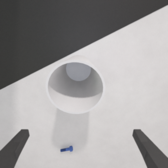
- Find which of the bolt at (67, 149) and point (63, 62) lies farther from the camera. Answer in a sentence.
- Looking at the bolt at (67, 149) and point (63, 62), the one further back is the bolt at (67, 149).
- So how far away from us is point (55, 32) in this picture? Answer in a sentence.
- As far as I can tell, point (55, 32) is 0.233 meters from the camera.
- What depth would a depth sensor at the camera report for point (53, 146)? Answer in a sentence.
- The distance from the camera to point (53, 146) is 0.348 meters.
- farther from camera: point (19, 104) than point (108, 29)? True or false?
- True.
